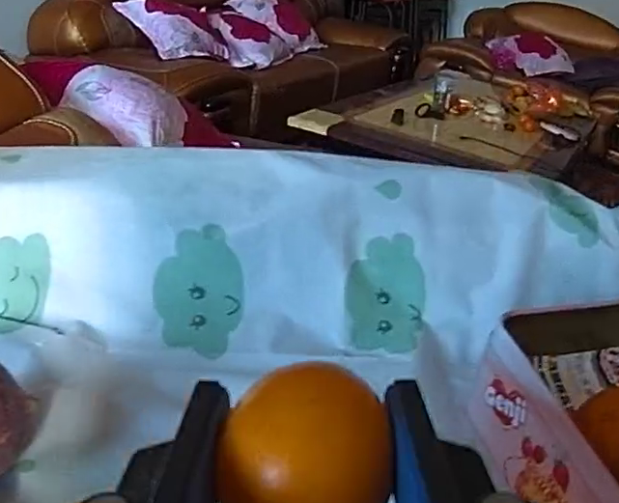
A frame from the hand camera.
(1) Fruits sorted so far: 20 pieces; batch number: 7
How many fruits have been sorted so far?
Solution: 20 pieces
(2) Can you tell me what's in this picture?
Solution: An orange fruit sits between two dark gripper fingers over a pale patterned cloth, with a pink container to the right and brown sofas, floral pillows and a cluttered coffee table in the background.
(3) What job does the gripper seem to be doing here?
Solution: It seems to be picking up or moving an orange fruit, perhaps to or from the pink container.
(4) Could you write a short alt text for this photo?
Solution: A gripper holds a round orange fruit above a cloth with smiling green cartoon shapes, with a living room behind.
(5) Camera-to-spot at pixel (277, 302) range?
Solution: 28.4 centimeters
